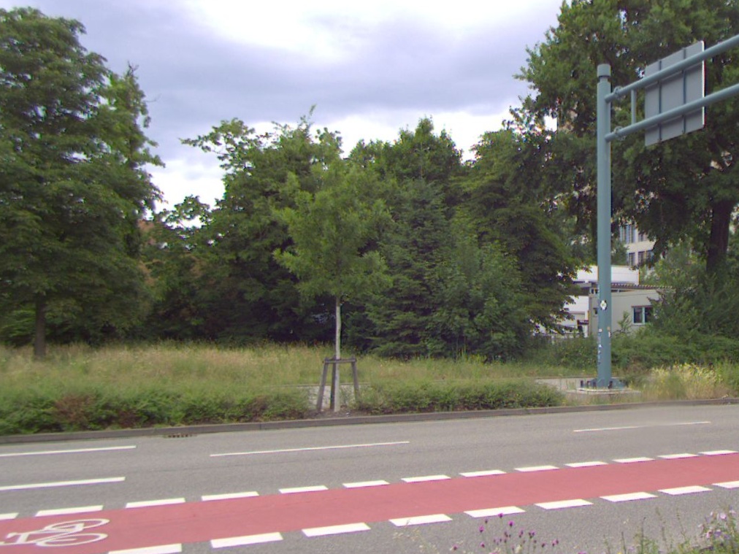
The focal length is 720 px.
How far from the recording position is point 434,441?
1041 cm

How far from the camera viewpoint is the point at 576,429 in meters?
11.3

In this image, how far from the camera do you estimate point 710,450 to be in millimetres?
8626

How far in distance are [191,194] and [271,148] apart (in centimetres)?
379

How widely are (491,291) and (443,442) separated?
15546 mm

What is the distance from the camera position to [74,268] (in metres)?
23.3

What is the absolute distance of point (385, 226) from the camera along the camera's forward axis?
1247 inches

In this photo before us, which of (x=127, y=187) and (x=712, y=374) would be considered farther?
(x=127, y=187)

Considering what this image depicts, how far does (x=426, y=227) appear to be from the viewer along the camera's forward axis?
27.0 metres

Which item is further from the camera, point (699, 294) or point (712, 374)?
point (699, 294)

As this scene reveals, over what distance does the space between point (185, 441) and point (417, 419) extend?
4231mm

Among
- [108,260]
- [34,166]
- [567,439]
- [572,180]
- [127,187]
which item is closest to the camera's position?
[567,439]

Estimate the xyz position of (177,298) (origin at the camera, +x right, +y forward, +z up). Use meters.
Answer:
(-8.20, 32.81, -0.92)

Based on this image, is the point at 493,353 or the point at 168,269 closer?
the point at 493,353

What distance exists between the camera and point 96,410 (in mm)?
13131

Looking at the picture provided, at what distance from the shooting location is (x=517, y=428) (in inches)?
451

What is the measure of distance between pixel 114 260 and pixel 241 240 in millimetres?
9837

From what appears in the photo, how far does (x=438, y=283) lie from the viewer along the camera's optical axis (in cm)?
2718

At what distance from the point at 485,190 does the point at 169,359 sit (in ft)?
59.1

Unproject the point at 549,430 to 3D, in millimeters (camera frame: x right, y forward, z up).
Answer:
(2934, 11378, -2407)

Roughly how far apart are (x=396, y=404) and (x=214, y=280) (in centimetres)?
2270

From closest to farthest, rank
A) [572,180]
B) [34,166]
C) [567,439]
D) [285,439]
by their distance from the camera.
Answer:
[567,439] → [285,439] → [34,166] → [572,180]

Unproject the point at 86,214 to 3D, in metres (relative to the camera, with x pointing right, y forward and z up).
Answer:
(-8.60, 23.78, 1.82)
